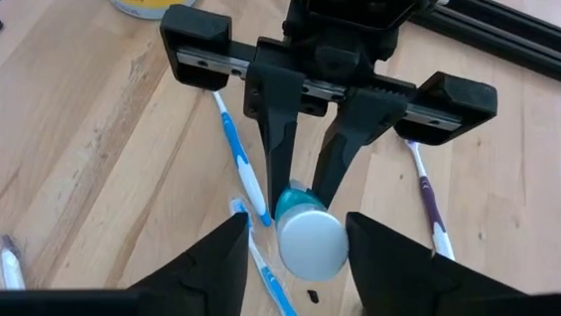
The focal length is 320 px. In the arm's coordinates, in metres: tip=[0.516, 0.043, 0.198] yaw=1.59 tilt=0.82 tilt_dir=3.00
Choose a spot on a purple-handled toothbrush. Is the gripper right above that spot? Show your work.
Purple-handled toothbrush: pixel (439, 233)
Going straight down, the gripper lands at: (296, 224)
Offset right in the image ≈ 0.194 m
Offset up in the image ≈ 0.050 m (as if seen from straight overhead; perspective puts the point's pixel below the landing spot)
Image right, in the arm's axes = (cos(yaw), sin(yaw)) = (cos(1.59), sin(1.59)) = (-0.019, 1.000)
Image up, in the arm's axes = (-sin(yaw), cos(yaw)) = (-1.000, -0.019)
Move = offset right × image right + offset up × image up = 0.194 × (-0.019, 1.000) + 0.050 × (-1.000, -0.019) = (-0.054, 0.193) m
Goal = tip + move = (0.516, 0.043) + (-0.054, 0.193) = (0.462, 0.236) m
Distance to move = √((-0.054)² + 0.193²) = 0.200 m
Lined up (within 0.02 m)? 0.200 ≥ 0.02, so no
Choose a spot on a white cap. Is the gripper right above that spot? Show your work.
White cap: pixel (311, 232)
Going straight down, the gripper lands at: (296, 224)
Offset right in the image ≈ 0.002 m
Offset up in the image ≈ -0.005 m
Image right, in the arm's axes = (cos(yaw), sin(yaw)) = (cos(1.59), sin(1.59)) = (-0.019, 1.000)
Image up, in the arm's axes = (-sin(yaw), cos(yaw)) = (-1.000, -0.019)
Move = offset right × image right + offset up × image up = 0.002 × (-0.019, 1.000) + (-0.005) × (-1.000, -0.019) = (0.005, 0.002) m
Goal = tip + move = (0.516, 0.043) + (0.005, 0.002) = (0.521, 0.045) m
Distance to move = √(0.005² + 0.002²) = 0.005 m
Lined up (within 0.02 m)? 0.005 < 0.02, so yes
